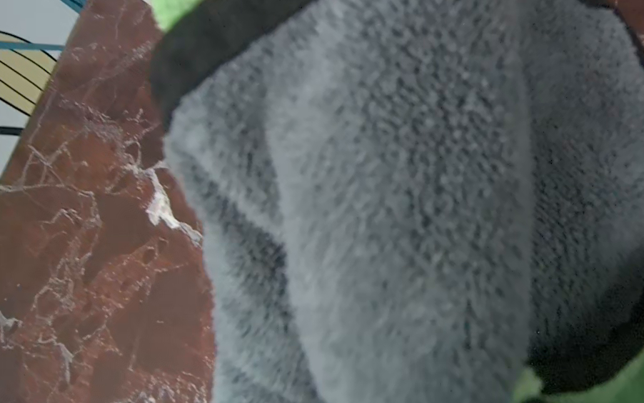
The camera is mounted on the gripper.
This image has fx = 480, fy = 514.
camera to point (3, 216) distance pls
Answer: 52.5 cm from the camera.
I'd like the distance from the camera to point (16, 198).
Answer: It's roughly 52.2 cm from the lens.
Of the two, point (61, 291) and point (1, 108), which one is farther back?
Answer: The farther one is point (1, 108).
